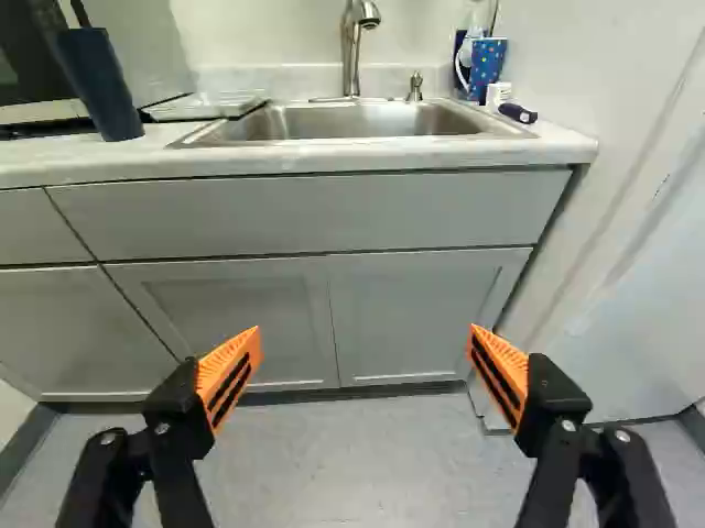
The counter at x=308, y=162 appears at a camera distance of 0.406 m.
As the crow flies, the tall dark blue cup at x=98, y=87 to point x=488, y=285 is 0.798 m.
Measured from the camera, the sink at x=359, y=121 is 0.744 m away.
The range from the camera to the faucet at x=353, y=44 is 0.654 m.
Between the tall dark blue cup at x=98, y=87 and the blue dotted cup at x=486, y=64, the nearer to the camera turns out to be the tall dark blue cup.
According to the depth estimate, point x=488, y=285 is 0.582 m from the camera.
